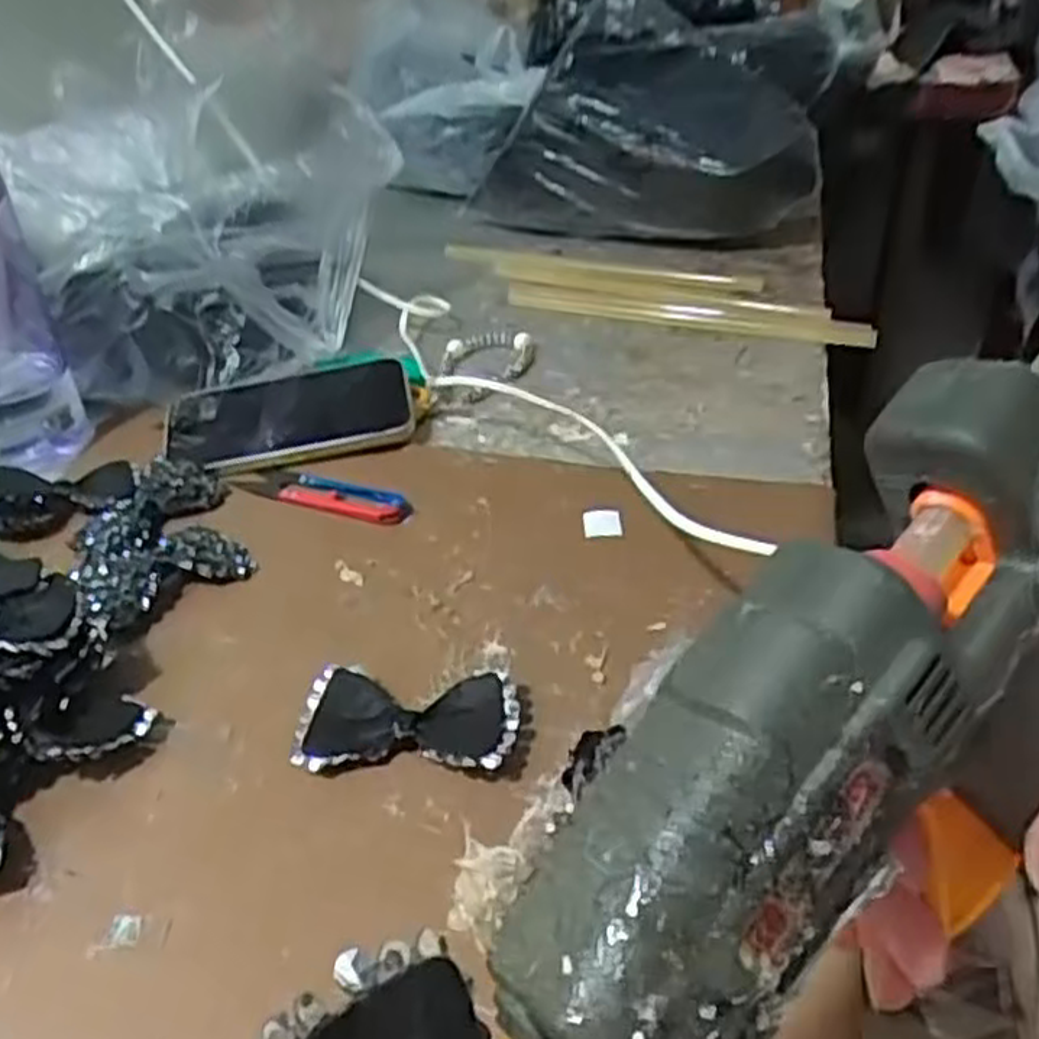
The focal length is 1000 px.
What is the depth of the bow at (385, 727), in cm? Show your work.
Opposite edges: (299, 719), (524, 719)
True size ≈ 9.9 cm
Size in the image = 524 - 299 = 225 px
Depth = focal length · true size / size in the image = 1000 · 9.9 / 225 = 44.0 cm
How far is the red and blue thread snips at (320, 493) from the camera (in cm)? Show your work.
Opposite edges: (234, 476), (410, 513)
True size ≈ 10.7 cm
Size in the image = √((410 - 234)² + (513 - 476)²) = 180 px
Depth = focal length · true size / size in the image = 1000 · 10.7 / 180 = 59.4 cm
